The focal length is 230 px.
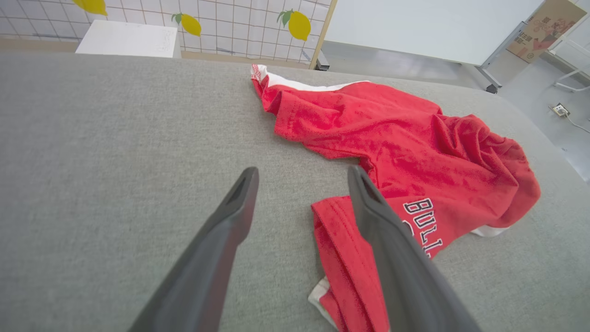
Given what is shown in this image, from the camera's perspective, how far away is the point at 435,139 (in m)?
0.238

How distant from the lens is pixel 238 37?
0.711 m

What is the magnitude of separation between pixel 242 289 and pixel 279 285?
24 millimetres

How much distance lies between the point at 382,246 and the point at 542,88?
2473mm

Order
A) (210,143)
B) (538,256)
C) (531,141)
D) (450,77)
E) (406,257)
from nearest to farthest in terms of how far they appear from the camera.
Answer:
(406,257) < (210,143) < (538,256) < (531,141) < (450,77)

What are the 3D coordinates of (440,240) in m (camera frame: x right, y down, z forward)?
(0.123, 0.071, 0.186)

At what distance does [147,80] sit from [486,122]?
497 mm

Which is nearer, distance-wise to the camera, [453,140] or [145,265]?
[145,265]

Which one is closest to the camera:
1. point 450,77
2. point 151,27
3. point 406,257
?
point 406,257

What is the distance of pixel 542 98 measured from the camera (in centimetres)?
150.3

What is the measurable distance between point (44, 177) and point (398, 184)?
0.276 meters

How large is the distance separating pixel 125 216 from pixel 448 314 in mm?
182

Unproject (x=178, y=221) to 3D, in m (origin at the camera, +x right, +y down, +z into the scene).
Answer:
(-0.082, 0.046, 0.157)

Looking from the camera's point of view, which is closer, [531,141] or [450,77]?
[531,141]

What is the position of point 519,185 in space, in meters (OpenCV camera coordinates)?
(0.218, 0.028, 0.208)

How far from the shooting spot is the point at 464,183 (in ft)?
0.698

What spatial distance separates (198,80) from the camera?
25.4 cm

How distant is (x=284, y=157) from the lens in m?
0.211

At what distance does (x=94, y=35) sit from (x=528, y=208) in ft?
2.949

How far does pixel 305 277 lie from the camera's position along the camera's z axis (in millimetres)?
157

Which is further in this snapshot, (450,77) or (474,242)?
(450,77)

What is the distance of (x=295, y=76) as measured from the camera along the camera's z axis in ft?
1.020

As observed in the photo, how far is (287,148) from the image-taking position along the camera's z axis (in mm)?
220
